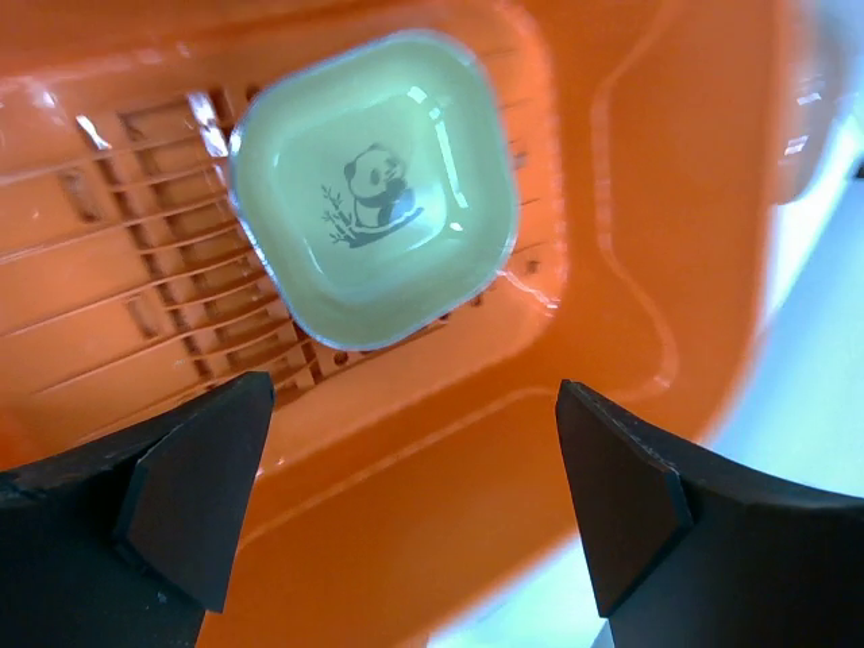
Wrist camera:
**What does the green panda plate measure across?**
About 14.6 centimetres.

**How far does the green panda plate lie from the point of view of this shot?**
About 29.6 centimetres.

